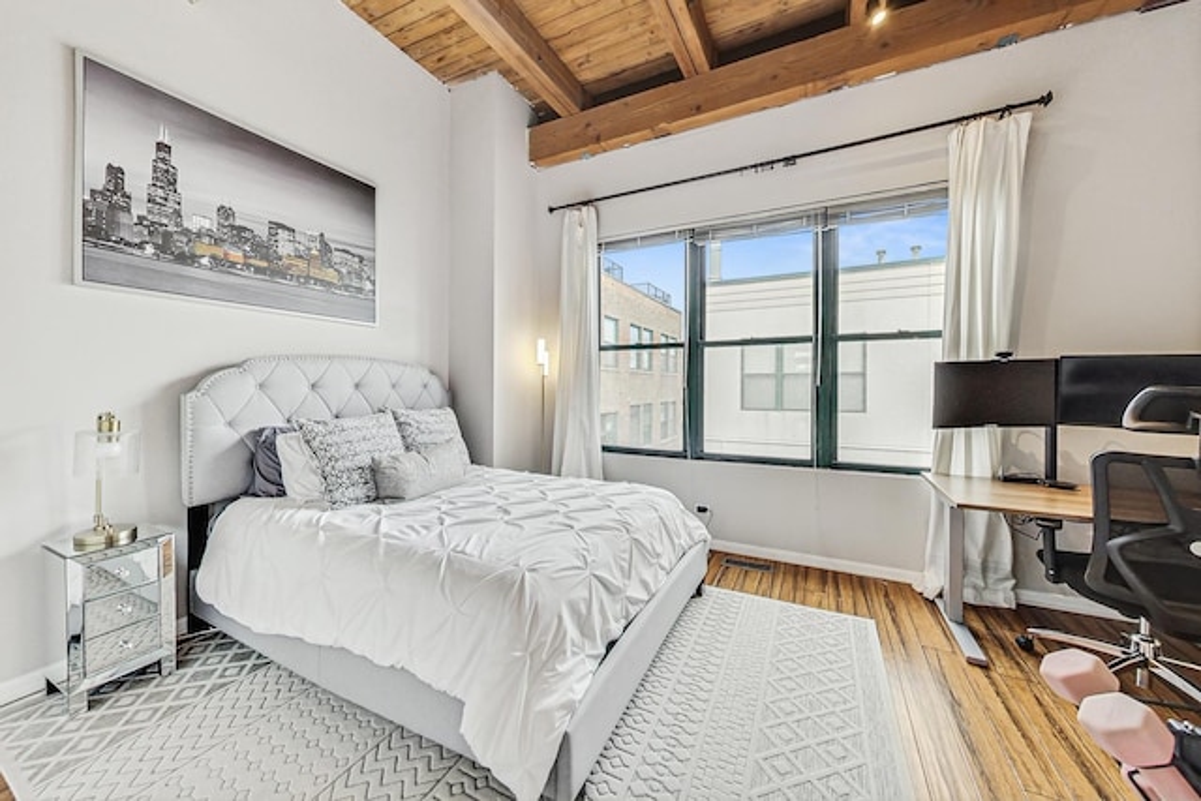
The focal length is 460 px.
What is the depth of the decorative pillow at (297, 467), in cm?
215.4
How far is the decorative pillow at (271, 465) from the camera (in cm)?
226.4
